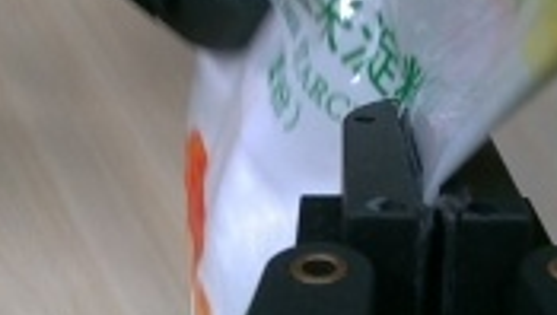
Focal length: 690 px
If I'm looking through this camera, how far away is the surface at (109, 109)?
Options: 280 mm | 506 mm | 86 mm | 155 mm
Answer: 280 mm
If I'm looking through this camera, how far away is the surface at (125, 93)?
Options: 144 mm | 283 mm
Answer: 283 mm
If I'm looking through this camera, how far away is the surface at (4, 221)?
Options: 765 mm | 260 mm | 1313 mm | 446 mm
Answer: 260 mm
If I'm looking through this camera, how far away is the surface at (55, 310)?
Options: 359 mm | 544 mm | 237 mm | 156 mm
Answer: 237 mm
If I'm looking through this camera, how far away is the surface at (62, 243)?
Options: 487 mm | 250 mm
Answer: 250 mm
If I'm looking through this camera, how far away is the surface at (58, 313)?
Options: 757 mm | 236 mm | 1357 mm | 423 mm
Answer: 236 mm
